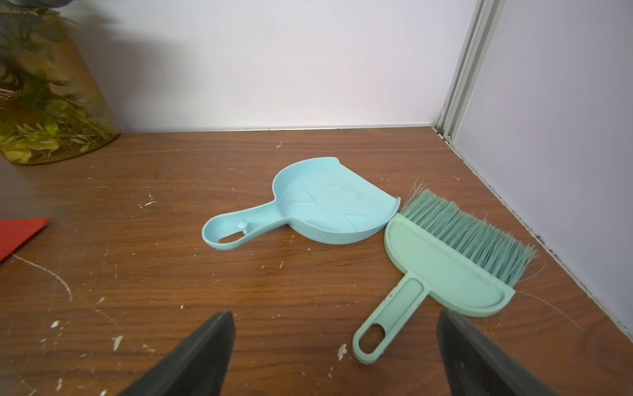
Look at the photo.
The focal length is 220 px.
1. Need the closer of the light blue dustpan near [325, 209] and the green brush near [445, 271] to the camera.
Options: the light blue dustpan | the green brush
the green brush
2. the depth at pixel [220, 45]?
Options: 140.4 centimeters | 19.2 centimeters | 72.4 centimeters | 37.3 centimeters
37.3 centimeters
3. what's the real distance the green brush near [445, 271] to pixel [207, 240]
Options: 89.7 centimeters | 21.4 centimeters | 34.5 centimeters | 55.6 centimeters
21.4 centimeters
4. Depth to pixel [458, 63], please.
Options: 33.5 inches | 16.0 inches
16.0 inches
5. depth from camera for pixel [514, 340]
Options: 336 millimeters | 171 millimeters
171 millimeters
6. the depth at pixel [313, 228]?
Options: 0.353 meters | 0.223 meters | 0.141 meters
0.223 meters
